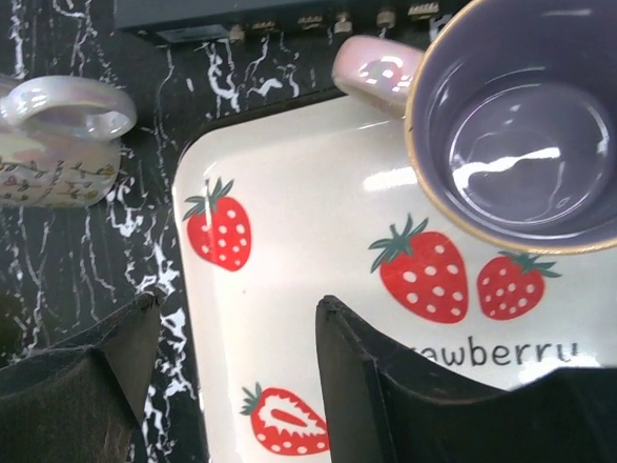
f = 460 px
**Question:** When passing the purple mug at (547,100) over to the white floral mug at (2,140), does the object travel rightward in the photo?
(1) yes (2) no
**Answer:** 2

**Question:** If this photo were flipped left to right, would the purple mug at (547,100) appear to the left or right of the handle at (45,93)?
(1) right (2) left
**Answer:** 2

**Question:** If the handle gets towed away from the middle of the image, which side goes first, right or left?
(1) left (2) right
**Answer:** 1

